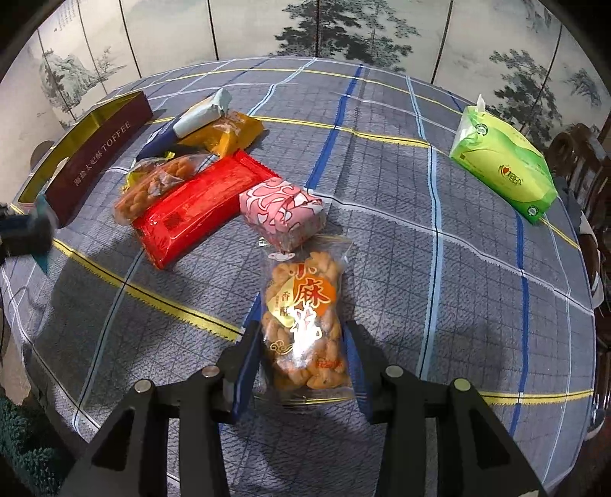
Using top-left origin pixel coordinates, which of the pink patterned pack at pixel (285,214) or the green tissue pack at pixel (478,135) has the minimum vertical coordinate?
the green tissue pack

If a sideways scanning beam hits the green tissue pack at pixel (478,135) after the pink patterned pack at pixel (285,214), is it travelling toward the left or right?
right

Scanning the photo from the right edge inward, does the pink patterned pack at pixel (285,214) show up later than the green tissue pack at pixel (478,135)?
yes

